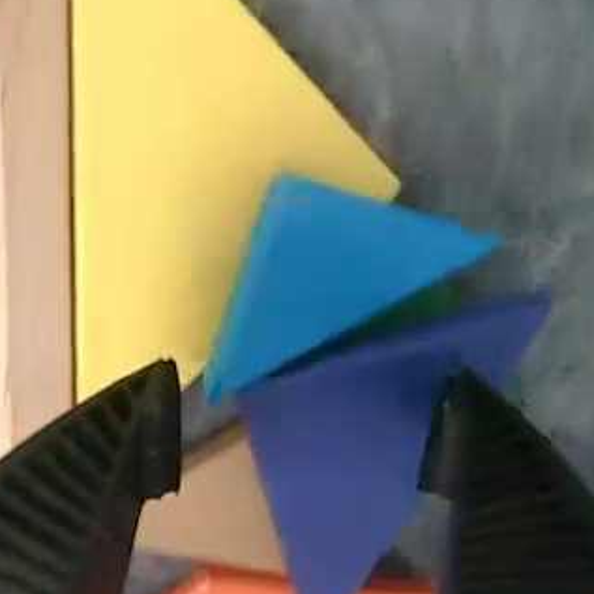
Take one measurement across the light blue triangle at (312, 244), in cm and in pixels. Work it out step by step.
Real span ≈ 2.6 cm
Endpoints: (278, 178), (356, 327)
Span in pixels = √((356 - 278)² + (327 - 178)²) = 168 px
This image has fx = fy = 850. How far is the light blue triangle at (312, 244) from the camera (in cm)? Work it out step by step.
Depth = focal length · real span / span in pixels = 850 · 2.6 / 168 = 13.2 cm
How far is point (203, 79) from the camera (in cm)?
13.0
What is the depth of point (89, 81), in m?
0.130
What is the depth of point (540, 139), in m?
0.137
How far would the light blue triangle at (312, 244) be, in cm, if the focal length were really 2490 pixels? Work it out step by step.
Depth = focal length · real span / span in pixels = 2490 · 2.6 / 168 = 38.5 cm
